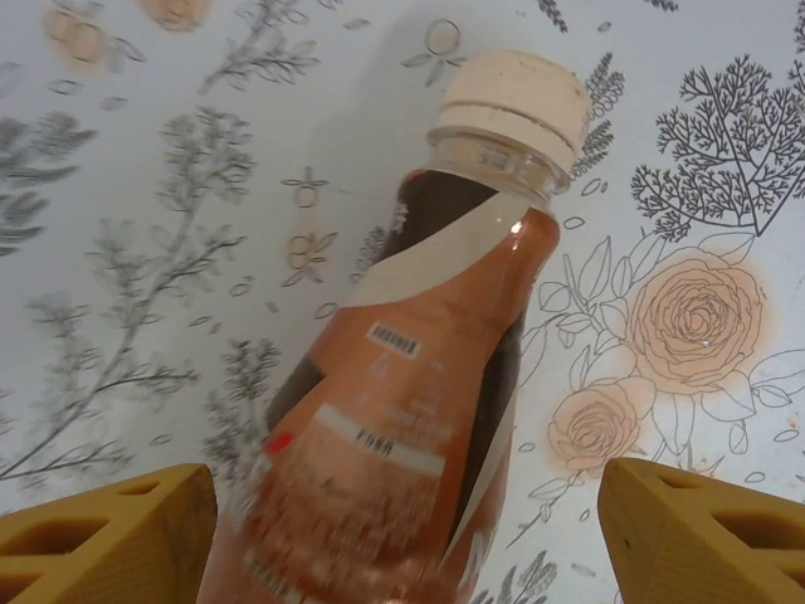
The gap between the jaw tips and the brown bottle at column 370, row 502 is about 0.010 m.
The side-to-side move that centers the gripper on the white bottle cap at column 518, row 97 is 0.022 m right.
Moving straight along its axis, the tool tip reaches the level of the white bottle cap at column 518, row 97 after 0.035 m.
On the wrist cam picture, the white bottle cap at column 518, row 97 is away from where the fingers aim, vertically, by 0.066 m up.
